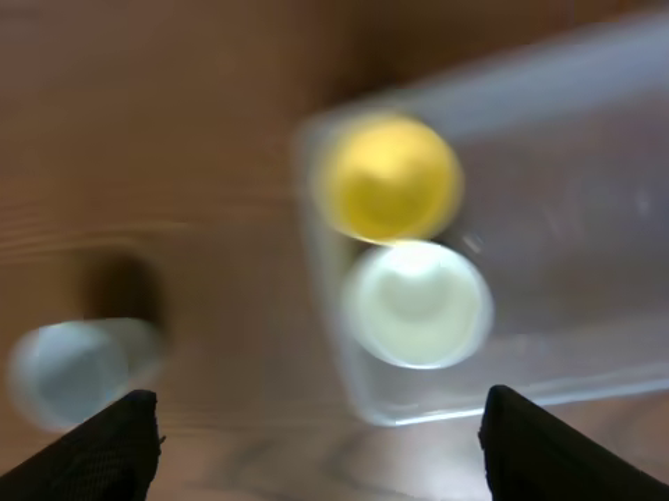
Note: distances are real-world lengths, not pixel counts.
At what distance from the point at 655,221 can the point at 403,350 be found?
21.9 cm

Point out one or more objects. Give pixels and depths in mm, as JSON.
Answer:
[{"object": "white cup", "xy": [417, 305], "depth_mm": 280}, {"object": "container", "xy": [600, 209], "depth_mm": 347}, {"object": "yellow cup", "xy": [390, 177], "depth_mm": 295}]

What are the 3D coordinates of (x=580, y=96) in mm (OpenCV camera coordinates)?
(185, -116, 350)

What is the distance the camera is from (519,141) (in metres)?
0.355

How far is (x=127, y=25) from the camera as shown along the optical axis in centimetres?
40.2

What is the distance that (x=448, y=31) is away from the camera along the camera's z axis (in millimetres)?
364

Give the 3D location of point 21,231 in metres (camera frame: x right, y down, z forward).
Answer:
(-0.302, -0.018, 0.418)

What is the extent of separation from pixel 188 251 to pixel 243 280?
0.056 metres

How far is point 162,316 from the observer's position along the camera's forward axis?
1.303 ft

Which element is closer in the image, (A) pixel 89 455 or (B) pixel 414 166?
(A) pixel 89 455

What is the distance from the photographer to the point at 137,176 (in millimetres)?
401

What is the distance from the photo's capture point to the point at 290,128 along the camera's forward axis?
0.381m

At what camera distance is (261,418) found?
1.260 ft

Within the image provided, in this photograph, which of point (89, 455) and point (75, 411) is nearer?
point (89, 455)

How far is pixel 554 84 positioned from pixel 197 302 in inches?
13.31

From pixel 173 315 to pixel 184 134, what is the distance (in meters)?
0.161

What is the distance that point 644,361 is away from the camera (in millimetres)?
343

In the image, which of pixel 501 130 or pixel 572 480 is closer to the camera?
pixel 572 480
